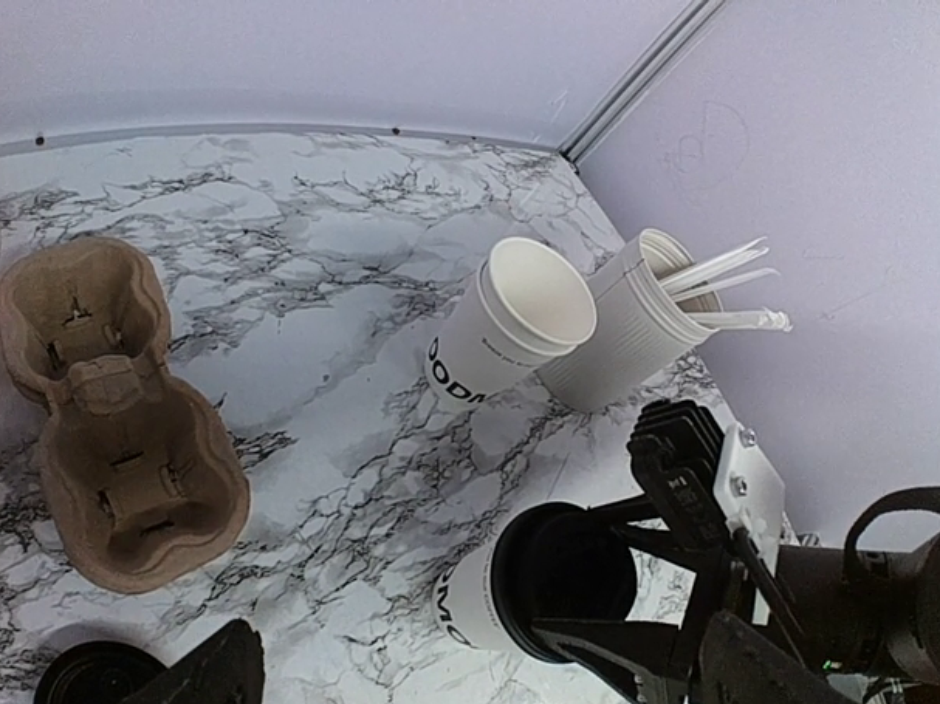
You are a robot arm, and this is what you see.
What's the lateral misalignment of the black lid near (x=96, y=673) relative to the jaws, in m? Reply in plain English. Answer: To line the gripper up with the black lid near (x=96, y=673), it needs to move 0.201 metres to the left.
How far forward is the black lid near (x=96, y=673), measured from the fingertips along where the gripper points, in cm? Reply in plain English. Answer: Measured along the approach axis, the fingertips are short of the black lid near (x=96, y=673) by 5.1 centimetres.
